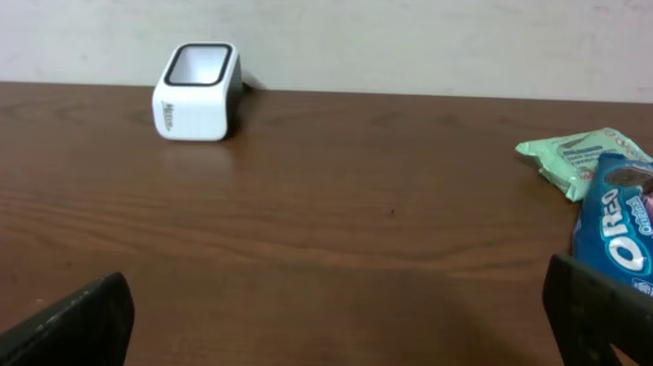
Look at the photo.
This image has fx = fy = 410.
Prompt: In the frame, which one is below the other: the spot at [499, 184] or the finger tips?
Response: In the frame, the finger tips are below the spot at [499, 184].

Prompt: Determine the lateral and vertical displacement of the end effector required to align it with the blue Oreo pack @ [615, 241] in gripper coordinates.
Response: To center the blue Oreo pack @ [615, 241] on the tool axis, the gripper moves 21 cm to the right and 11 cm down.

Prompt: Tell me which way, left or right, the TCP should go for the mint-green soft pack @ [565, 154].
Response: Right.

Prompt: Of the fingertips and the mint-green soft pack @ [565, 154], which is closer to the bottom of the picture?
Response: The fingertips are closer to the bottom edge than the mint-green soft pack @ [565, 154].

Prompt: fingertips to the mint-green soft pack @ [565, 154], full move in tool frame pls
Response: It's 24 cm to the right, 10 cm down and 30 cm forward.

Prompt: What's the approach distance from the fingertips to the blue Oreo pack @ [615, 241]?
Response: Roughly 18 cm.

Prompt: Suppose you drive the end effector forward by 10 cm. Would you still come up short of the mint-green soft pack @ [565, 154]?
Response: Yes.

